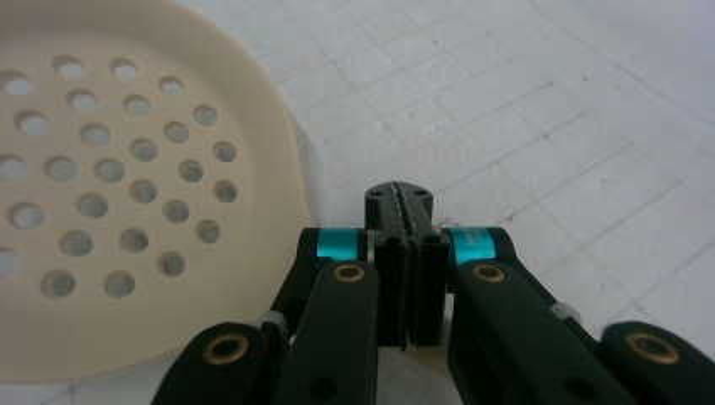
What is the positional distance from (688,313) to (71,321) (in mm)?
168

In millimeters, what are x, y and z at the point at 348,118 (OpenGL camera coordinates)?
(-3, 32, -140)

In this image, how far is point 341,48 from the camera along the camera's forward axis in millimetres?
163

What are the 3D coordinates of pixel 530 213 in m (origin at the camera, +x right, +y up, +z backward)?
(0.055, -0.003, -0.116)

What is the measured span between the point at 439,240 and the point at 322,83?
99 millimetres

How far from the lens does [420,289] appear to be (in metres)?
0.076

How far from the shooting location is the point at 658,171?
4.85 inches

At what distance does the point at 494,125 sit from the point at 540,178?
0.026m

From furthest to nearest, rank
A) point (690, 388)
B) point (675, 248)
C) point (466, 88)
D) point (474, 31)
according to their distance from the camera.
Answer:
point (474, 31), point (466, 88), point (675, 248), point (690, 388)

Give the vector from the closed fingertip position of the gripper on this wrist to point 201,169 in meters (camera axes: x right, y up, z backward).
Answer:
(-0.062, 0.020, -0.013)

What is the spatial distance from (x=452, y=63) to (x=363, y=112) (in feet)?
0.157

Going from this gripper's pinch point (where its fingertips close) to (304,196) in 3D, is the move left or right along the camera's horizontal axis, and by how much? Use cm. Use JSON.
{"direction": "left", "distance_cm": 2.6}

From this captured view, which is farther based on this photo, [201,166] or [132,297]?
[201,166]

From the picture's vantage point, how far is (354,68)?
0.509 ft

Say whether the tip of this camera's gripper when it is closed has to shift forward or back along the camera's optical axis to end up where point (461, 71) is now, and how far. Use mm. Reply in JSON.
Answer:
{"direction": "forward", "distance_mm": 40}

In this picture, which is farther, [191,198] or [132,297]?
[191,198]

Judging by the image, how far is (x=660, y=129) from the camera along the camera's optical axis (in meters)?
0.133

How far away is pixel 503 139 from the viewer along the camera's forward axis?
0.132m

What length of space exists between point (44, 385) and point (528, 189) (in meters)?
0.151

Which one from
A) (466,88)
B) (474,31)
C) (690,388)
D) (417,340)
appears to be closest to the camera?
(690,388)

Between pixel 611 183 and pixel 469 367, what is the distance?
9.1cm

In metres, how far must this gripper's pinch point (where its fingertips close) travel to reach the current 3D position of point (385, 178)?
0.021

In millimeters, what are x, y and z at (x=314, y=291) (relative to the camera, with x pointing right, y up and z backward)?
(-7, -16, -65)

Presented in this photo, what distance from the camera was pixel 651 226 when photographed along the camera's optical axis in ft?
0.368

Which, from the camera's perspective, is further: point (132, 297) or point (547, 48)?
point (547, 48)

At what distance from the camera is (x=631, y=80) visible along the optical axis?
0.147 meters

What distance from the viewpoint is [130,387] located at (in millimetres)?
95
